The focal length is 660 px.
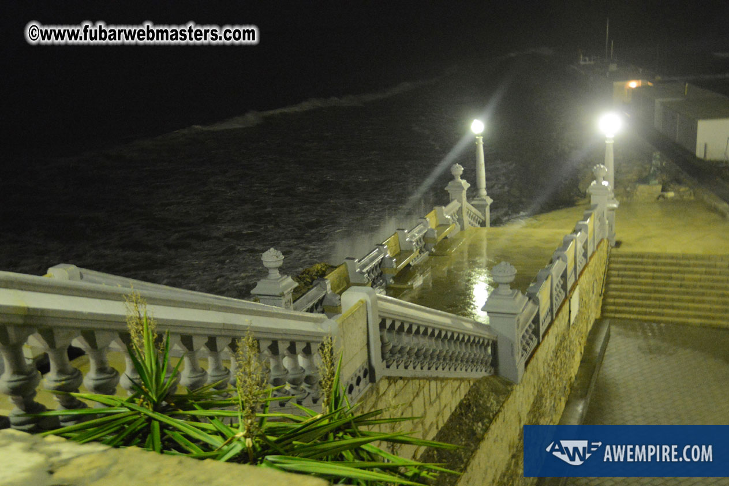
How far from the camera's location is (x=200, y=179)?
7700 cm

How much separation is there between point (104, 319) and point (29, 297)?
34 centimetres

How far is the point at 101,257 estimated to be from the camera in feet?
180

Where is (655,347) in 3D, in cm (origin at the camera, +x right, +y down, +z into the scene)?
(677, 242, 1532)

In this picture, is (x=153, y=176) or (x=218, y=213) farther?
(x=153, y=176)

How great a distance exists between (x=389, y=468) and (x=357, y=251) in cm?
5044

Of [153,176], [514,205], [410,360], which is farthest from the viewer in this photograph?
[153,176]

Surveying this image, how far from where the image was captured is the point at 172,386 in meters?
3.42

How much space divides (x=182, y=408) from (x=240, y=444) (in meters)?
0.53

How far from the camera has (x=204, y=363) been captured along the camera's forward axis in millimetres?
4988

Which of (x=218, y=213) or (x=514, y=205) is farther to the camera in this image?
(x=218, y=213)

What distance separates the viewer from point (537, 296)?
9727 millimetres

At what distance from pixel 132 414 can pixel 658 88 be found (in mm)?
44819

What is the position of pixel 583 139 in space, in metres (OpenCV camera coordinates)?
(20.75, -9.83, 62.53)

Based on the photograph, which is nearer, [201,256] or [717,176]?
[717,176]

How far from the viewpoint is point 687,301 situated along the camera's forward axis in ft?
54.5

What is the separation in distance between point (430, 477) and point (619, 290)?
15.5m

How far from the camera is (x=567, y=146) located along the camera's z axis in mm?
69875

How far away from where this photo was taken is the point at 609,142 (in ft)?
58.0

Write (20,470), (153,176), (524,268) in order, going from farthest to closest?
(153,176) → (524,268) → (20,470)

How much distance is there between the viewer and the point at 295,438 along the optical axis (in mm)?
2934

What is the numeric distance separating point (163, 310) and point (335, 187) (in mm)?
71261

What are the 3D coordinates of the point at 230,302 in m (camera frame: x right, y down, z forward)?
(-0.93, 0.41, 4.57)
